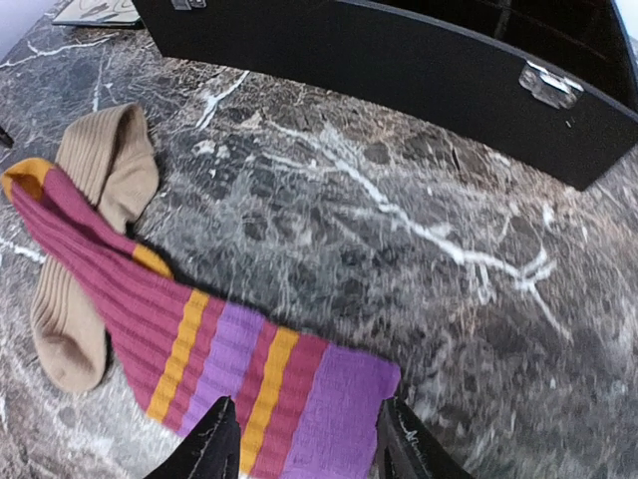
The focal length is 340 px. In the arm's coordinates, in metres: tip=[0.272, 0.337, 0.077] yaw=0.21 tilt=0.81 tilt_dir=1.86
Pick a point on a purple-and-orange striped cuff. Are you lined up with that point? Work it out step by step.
Purple-and-orange striped cuff: pixel (289, 400)
Spot straight below the gripper: (322, 395)
Gap right in the picture ≈ -0.016 m
Gap up in the picture ≈ -0.004 m
Picture right, in the arm's axes = (cos(yaw), sin(yaw)) = (cos(0.21), sin(0.21)) = (0.978, 0.208)
Picture up, in the arm's axes = (-sin(yaw), cos(yaw)) = (-0.208, 0.978)
Move = gap right * picture right + gap up * picture up = -0.016 * (0.978, 0.208) + (-0.004) * (-0.208, 0.978) = (-0.015, -0.007) m
Target = tip + move = (0.272, 0.337) + (-0.015, -0.007) = (0.257, 0.330) m
Distance to move = sqrt((-0.015)^2 + (-0.007)^2) = 0.017 m
Lined up (within 0.02 m)? 0.017 < 0.02, so yes
